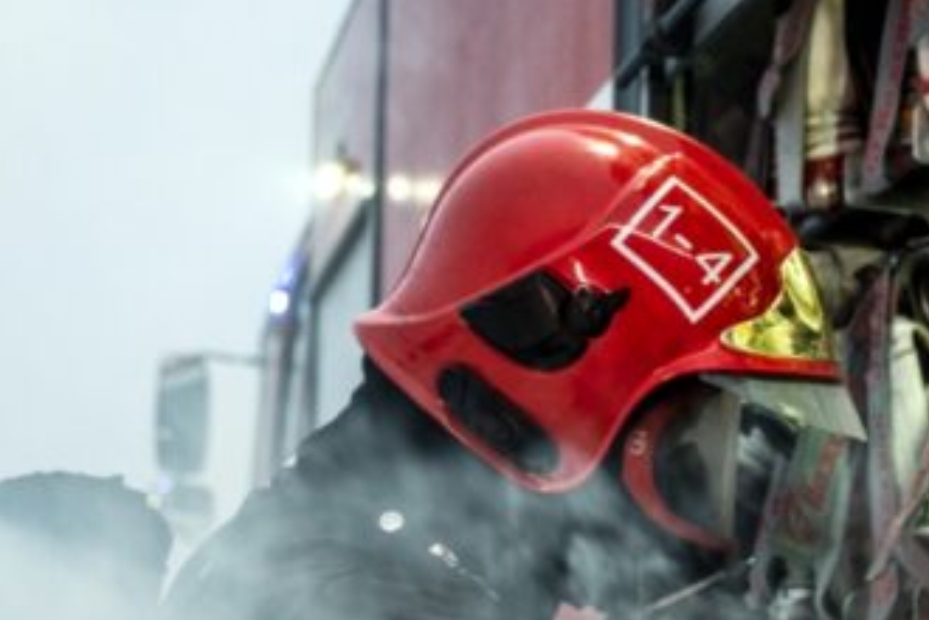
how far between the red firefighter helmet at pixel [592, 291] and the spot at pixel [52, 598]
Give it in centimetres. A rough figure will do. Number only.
44

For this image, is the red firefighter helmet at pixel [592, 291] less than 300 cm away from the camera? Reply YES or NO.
YES

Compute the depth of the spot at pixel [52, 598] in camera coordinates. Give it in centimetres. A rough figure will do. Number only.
173

